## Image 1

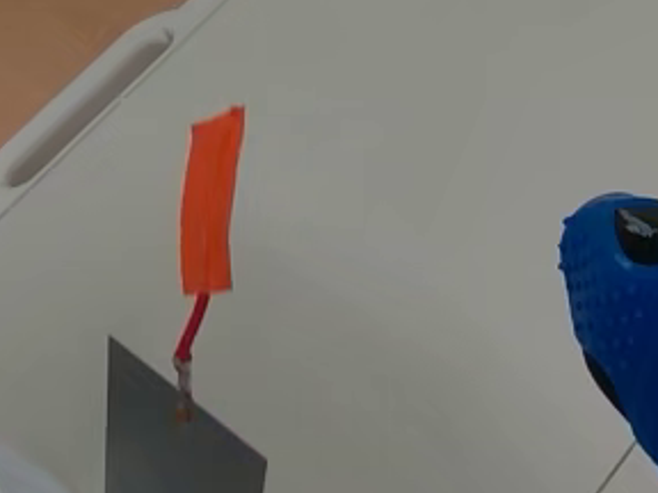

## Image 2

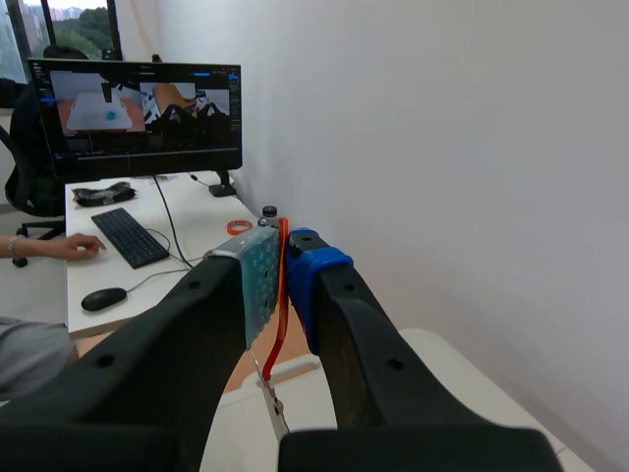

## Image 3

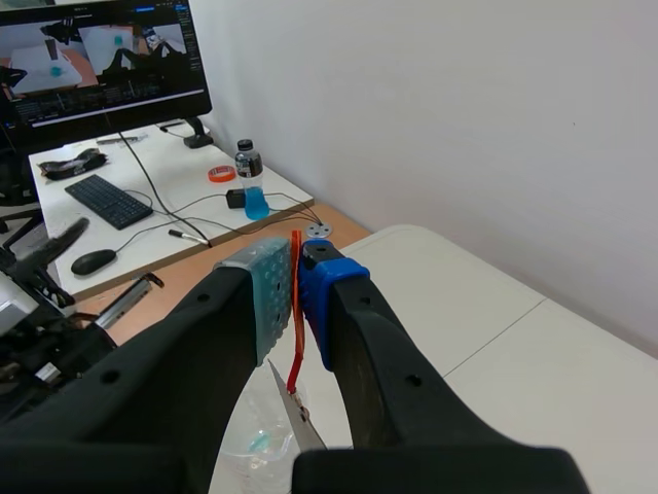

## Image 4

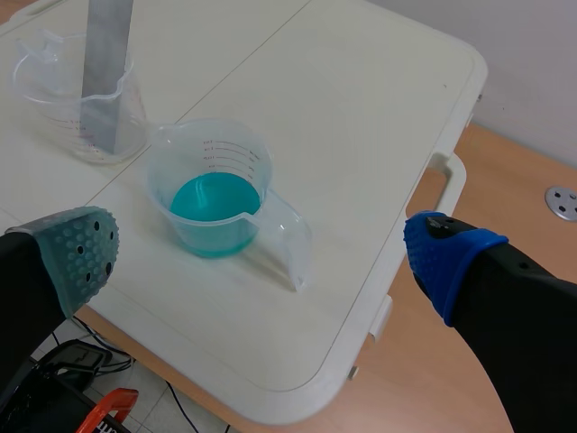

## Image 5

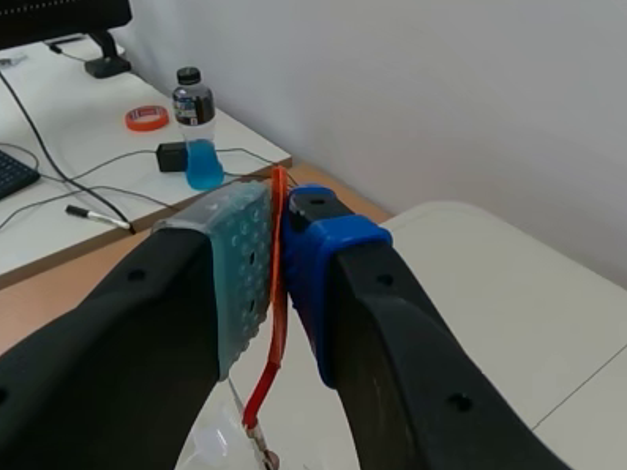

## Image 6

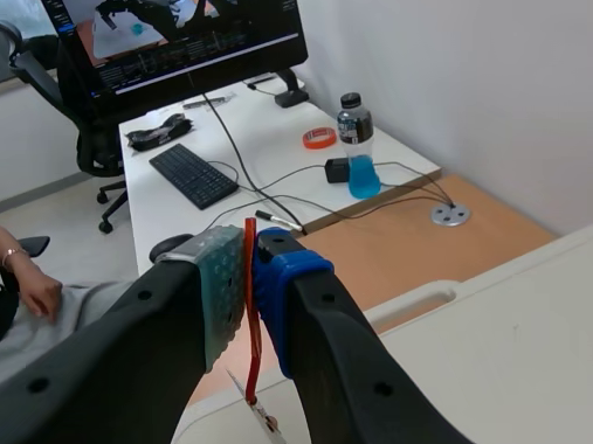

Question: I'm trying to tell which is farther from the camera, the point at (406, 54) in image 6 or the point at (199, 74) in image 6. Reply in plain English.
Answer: I think the point at (199, 74) in image 6.

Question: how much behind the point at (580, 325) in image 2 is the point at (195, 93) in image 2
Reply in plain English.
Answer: 0.713 m behind.

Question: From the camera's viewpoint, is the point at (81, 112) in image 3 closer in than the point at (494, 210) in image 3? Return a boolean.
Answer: false

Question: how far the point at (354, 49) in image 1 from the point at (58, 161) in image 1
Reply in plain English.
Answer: That's roughly 0.139 m.

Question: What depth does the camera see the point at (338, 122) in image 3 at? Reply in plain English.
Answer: It's roughly 1.009 m from the lens.

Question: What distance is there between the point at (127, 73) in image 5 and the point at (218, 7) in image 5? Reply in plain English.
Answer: Straight line: 0.484 m.

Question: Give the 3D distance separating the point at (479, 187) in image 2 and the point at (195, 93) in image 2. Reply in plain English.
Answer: roughly 1.013 m

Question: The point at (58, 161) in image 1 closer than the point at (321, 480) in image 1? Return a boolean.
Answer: false

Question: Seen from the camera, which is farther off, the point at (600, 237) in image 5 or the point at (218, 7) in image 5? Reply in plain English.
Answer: The farther one is the point at (218, 7) in image 5.

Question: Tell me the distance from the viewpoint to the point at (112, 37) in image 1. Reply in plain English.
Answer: Estimated at 0.765 m.

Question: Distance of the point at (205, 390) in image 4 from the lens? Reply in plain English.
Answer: It's 0.263 m away.

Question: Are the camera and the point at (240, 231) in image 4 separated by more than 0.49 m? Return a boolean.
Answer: false

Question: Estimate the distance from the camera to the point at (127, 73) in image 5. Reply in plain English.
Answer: Estimated at 1.633 m.

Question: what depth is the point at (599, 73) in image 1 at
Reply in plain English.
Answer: It's about 0.344 m away.

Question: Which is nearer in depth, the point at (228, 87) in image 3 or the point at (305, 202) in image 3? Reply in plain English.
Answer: Going with the point at (305, 202) in image 3.

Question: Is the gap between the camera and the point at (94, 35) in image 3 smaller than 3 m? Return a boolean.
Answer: true

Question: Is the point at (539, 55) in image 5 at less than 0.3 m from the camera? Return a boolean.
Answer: false

